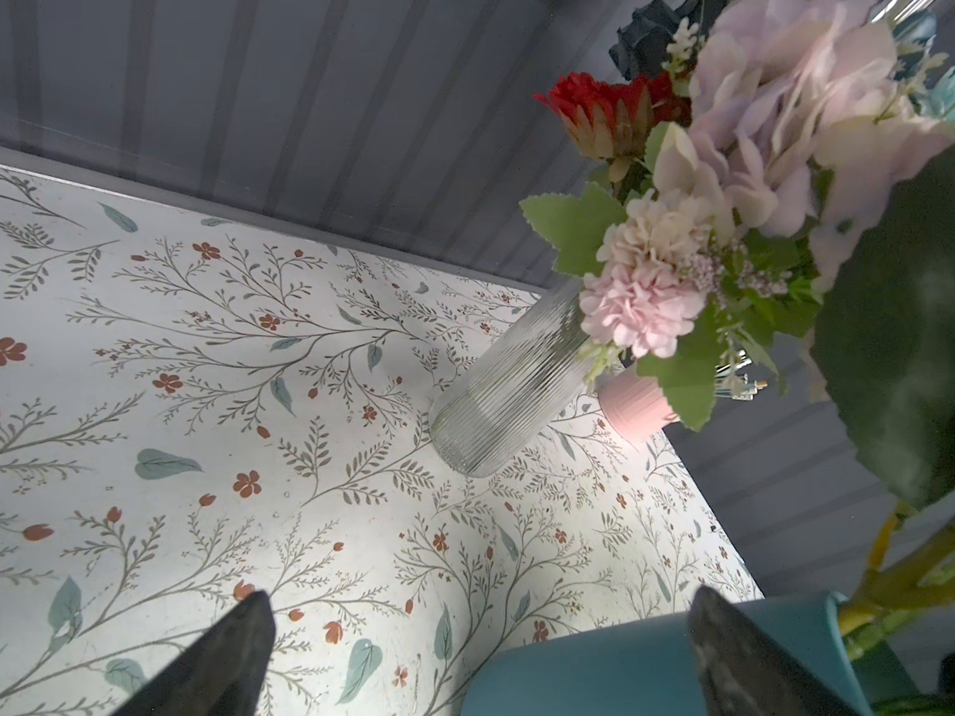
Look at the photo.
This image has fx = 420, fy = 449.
The sideways correction needed to align the end effector with the blue vase is 5.8 centimetres to the right.
The side offset from the fingertips to the red bloom at pixel (609, 115) works out to 6.6 centimetres to the right.
Along where the gripper points, the separation between its tips and the red bloom at pixel (609, 115) is 18.0 centimetres.
Projected onto the approach axis, the distance from the fingertips to the blue vase comes to 5.1 centimetres.
